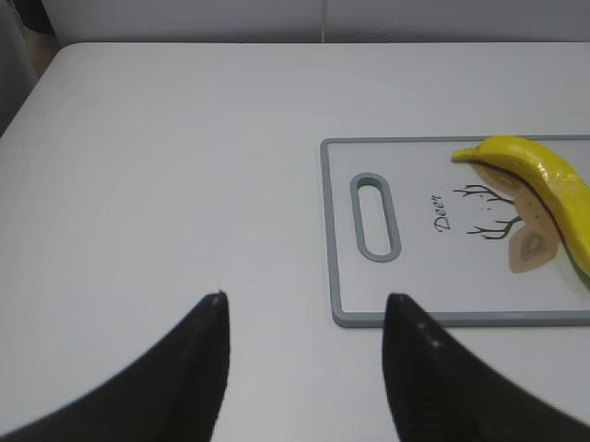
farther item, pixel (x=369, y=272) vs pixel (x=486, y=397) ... Pixel (x=369, y=272).
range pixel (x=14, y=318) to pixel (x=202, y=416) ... 36.1 cm.
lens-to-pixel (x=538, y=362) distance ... 35.1 cm.
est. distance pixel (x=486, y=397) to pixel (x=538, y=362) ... 33.2 cm.
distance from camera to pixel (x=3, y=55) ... 63.9 cm.
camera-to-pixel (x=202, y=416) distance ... 9.5 cm.
